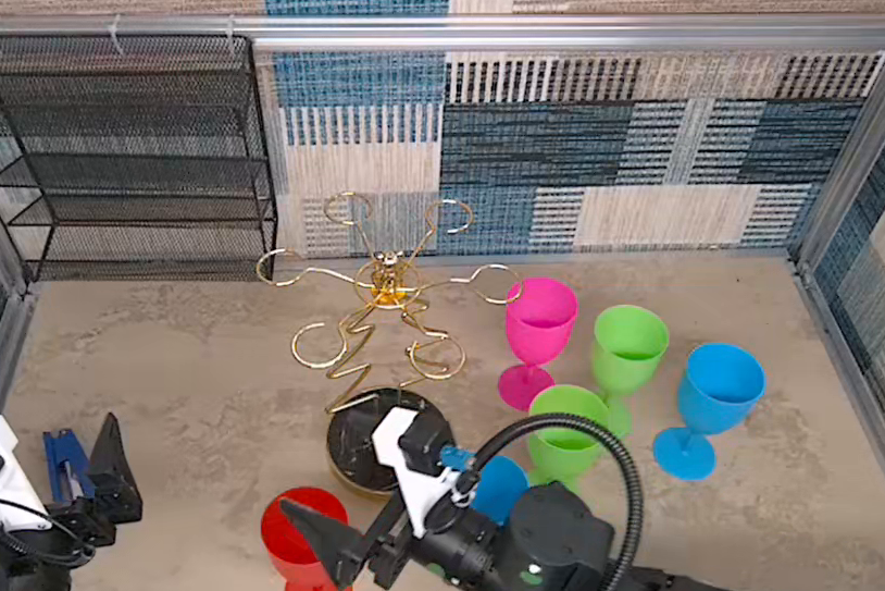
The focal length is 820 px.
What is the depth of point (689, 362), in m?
0.899
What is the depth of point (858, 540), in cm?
94.4
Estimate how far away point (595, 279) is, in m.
1.207
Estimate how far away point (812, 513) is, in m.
0.967
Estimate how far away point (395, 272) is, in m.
0.789
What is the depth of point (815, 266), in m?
1.252
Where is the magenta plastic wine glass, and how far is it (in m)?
(540, 322), 0.949 m
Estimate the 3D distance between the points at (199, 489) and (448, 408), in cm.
32.4
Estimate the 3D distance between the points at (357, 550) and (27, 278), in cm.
87.9
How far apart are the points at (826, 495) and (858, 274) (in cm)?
34.9
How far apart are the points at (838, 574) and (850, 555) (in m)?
0.027
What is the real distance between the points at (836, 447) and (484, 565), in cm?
65.0
